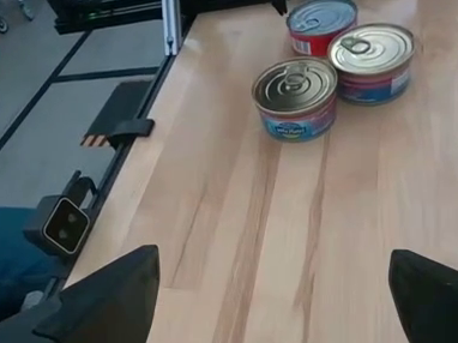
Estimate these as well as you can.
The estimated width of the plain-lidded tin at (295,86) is 79 mm.
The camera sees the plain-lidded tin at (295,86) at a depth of 386 mm.
